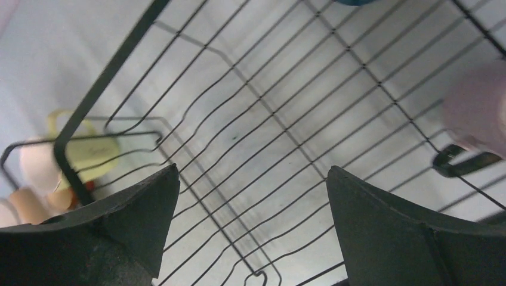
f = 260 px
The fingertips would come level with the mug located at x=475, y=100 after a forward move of 7.1 cm.
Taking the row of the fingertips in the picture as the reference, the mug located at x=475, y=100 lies above it.
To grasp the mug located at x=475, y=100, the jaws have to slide right.
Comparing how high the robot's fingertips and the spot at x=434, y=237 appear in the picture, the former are higher.
